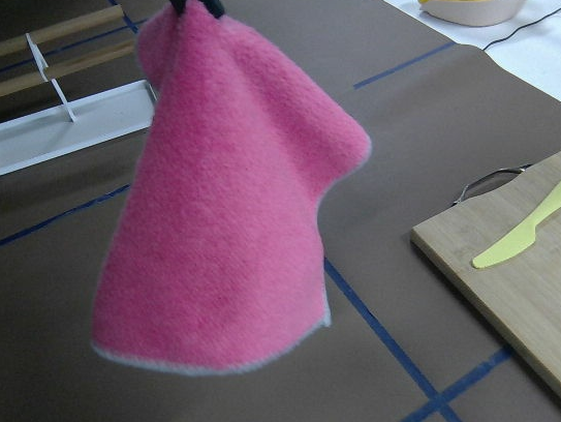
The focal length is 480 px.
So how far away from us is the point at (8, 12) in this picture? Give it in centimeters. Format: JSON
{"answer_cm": 96.4}

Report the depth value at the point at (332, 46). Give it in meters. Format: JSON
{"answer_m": 0.772}

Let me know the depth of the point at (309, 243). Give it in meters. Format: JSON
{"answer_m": 0.249}

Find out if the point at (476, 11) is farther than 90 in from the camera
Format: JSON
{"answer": false}

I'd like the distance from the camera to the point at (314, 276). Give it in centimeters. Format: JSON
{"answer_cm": 25.6}

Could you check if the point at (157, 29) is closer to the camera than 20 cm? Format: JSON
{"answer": false}

